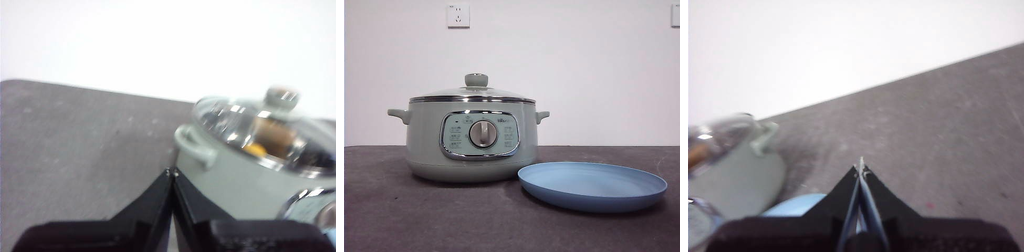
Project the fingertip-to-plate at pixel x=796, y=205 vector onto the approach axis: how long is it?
Close to 0.188m.

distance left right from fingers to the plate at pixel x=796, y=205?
It comes to 0.101m to the left.

